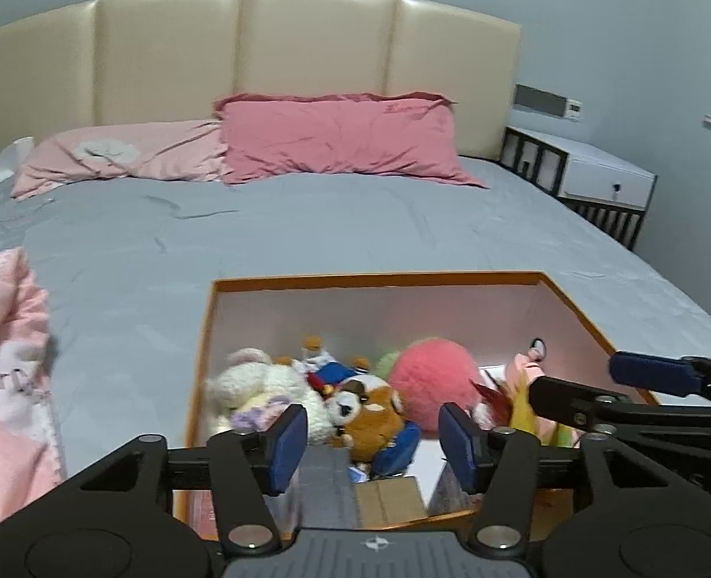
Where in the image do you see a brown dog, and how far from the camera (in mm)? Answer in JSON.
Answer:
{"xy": [368, 410], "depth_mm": 298}

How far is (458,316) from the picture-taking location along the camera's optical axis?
0.38 meters

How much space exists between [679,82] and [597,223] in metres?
0.75

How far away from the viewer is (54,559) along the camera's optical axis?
42mm

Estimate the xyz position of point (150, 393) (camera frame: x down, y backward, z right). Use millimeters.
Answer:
(97, -362, -197)

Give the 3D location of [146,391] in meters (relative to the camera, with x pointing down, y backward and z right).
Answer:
(0.095, -0.363, -0.202)

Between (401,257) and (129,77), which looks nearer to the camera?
(401,257)

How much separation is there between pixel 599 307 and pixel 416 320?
38.3cm

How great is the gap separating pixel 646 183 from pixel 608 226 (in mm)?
228

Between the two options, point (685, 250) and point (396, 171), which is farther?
point (685, 250)

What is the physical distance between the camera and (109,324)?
44.3cm

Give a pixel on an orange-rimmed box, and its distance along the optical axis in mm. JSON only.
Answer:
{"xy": [374, 277], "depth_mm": 343}

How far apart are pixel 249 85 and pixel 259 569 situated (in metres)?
1.32

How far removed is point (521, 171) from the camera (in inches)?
53.68

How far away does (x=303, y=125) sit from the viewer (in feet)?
3.55

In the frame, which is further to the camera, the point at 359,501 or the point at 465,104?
the point at 465,104

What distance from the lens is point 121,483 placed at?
7.9 centimetres

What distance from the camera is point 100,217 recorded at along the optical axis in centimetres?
72.5

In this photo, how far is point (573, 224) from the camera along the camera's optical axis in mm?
925
